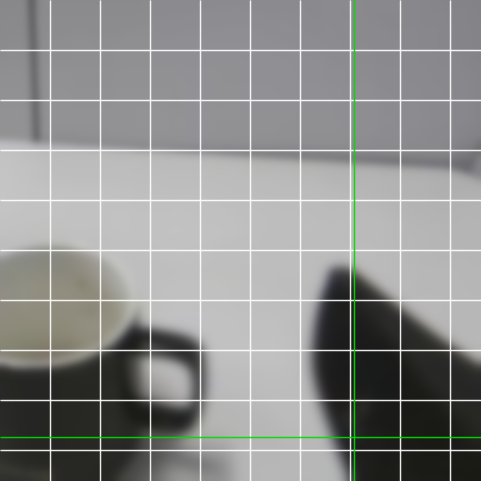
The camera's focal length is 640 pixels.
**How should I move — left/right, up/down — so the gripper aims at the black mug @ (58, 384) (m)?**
0.035 meters left and 0.098 meters down

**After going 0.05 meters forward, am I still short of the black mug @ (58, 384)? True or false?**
true

